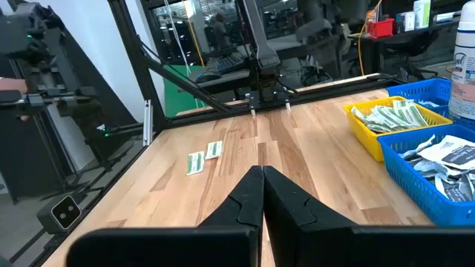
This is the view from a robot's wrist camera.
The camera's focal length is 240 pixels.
Relative to the end effector, the yellow bin near (436, 119) falls on the right.
In the plane perpendicular to the gripper's axis, the tool must move to align with the blue bin near (447, 212) by 18.8 centimeters to the right and 9.6 centimeters down.
The forward offset of the blue bin near (447, 212) from the gripper's fingertips along the gripper's pointing direction is 9.3 centimeters.
